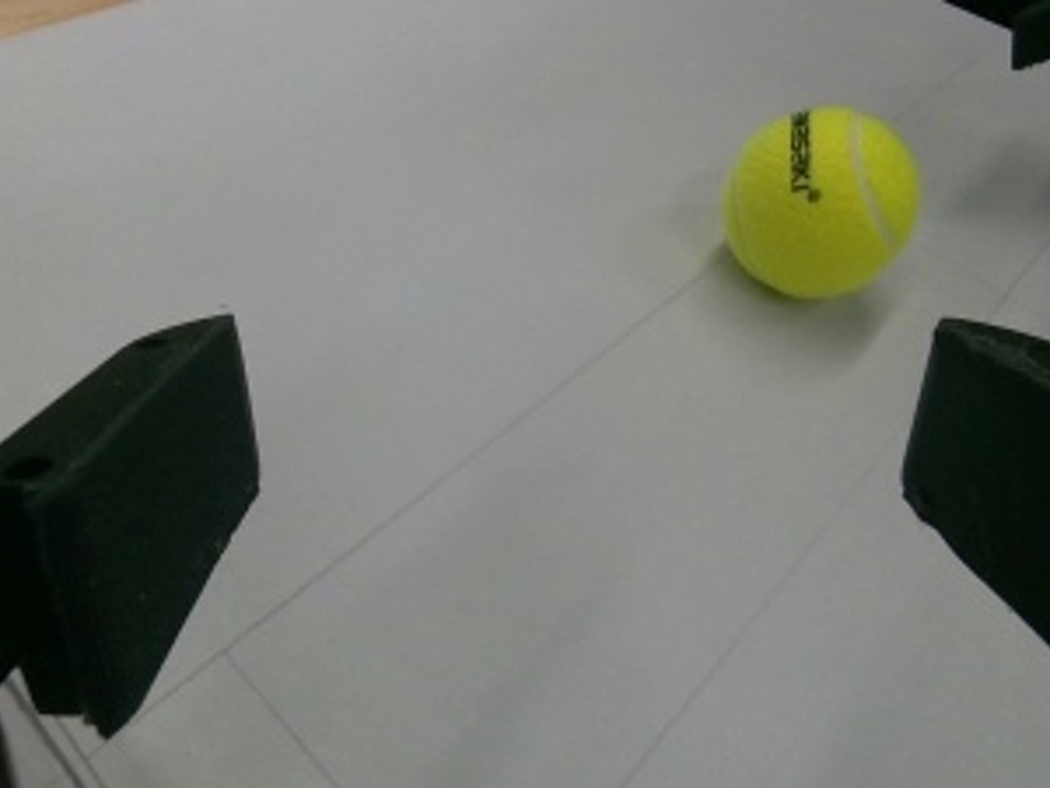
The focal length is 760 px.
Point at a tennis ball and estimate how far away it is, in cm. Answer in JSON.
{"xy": [824, 180], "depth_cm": 24.6}
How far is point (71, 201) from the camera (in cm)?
27.5
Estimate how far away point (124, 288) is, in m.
0.251
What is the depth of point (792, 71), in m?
0.408
